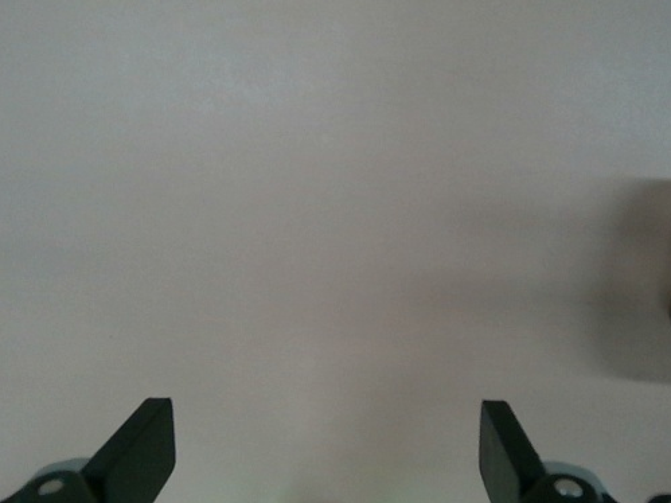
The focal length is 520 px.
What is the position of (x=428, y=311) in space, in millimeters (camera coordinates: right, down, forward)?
(118, 75, 659)

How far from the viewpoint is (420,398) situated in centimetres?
68.6

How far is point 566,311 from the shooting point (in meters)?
0.643

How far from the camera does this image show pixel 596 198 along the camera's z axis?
0.609m

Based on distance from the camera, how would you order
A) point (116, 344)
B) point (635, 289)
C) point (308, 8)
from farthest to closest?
1. point (116, 344)
2. point (635, 289)
3. point (308, 8)

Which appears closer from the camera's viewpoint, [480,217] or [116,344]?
[480,217]

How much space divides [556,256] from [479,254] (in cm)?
9.4

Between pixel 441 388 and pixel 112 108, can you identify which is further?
pixel 441 388

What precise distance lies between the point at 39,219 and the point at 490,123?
1.885 feet

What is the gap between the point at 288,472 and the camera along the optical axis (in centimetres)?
72.7

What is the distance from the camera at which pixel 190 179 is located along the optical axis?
647 mm

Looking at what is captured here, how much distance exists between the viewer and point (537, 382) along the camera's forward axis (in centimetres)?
66.7

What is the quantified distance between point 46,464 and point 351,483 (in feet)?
1.409

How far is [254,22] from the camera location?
0.599 metres

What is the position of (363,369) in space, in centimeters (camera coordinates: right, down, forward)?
(3.8, 15.3, 68.3)

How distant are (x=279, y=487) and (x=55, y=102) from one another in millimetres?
579

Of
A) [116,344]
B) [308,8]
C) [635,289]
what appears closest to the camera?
[308,8]

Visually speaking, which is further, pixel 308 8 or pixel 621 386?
pixel 621 386

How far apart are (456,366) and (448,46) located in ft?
1.296

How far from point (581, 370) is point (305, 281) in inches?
14.62

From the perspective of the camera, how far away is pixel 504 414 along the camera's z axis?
13.8cm

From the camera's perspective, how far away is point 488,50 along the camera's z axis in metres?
0.583

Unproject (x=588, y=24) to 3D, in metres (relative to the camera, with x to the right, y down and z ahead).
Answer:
(0.288, -0.258, 0.567)
